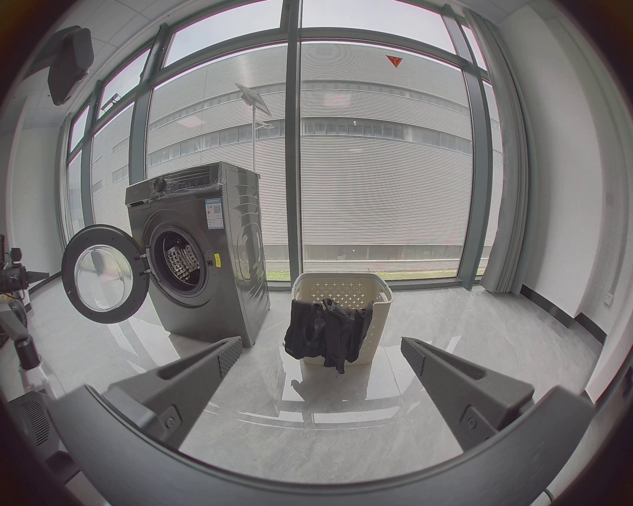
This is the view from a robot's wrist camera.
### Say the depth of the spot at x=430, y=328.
Depth: 844 millimetres.

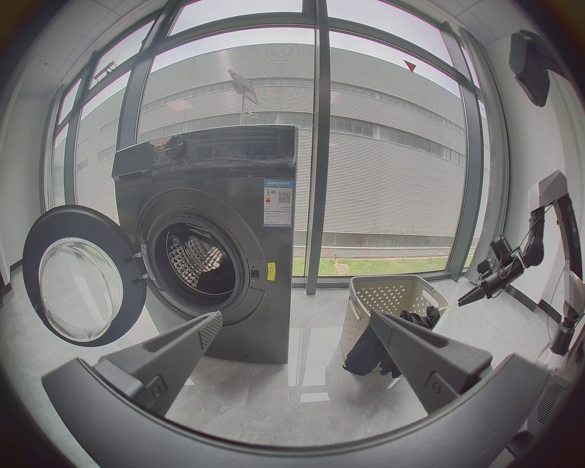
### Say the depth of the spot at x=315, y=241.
Depth: 935 millimetres.

